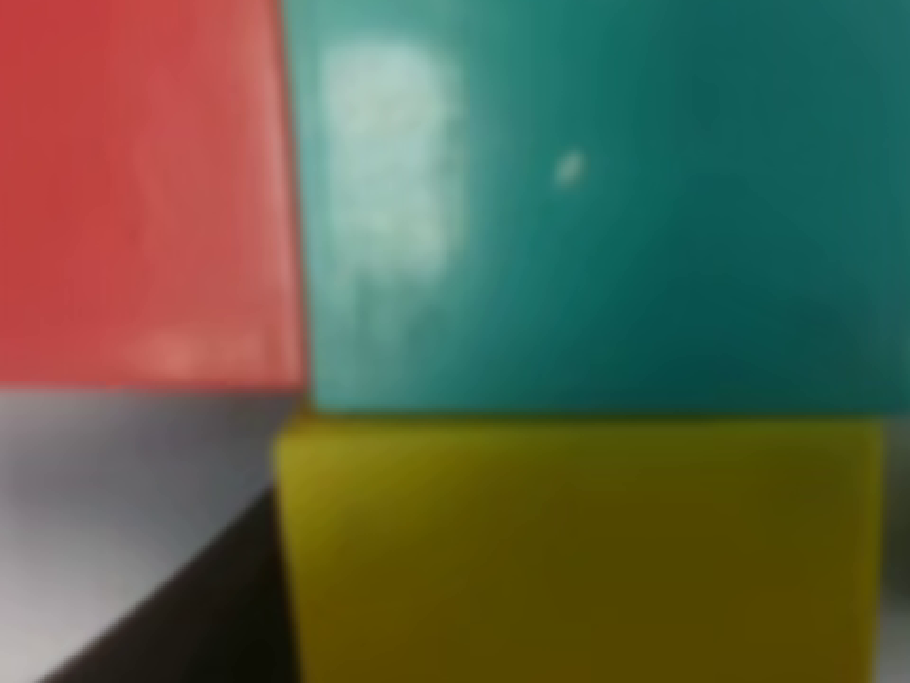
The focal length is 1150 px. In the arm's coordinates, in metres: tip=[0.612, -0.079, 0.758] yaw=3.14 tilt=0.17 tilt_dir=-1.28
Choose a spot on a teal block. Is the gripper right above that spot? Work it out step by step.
Teal block: at (618, 90)
Spot straight below the gripper: (619, 518)
Error right in the picture ~ -0.001 m
Error up in the picture ~ 0.048 m
Picture right, in the arm's axes = (cos(yaw), sin(yaw)) = (cos(3.14), sin(3.14)) = (-1.000, 0.002)
Picture up, in the arm's axes = (-sin(yaw), cos(yaw)) = (-0.002, -1.000)
Move = error right * picture right + error up * picture up = -0.001 * (-1.000, 0.002) + 0.048 * (-0.002, -1.000) = (0.001, -0.048) m
New position = tip + move = (0.612, -0.079) + (0.001, -0.048) = (0.613, -0.127) m
Length of the move = sqrt(0.001**2 + (-0.048)**2) = 0.048 m
Lined up (within 0.02 m)? 0.048 >= 0.02, so no
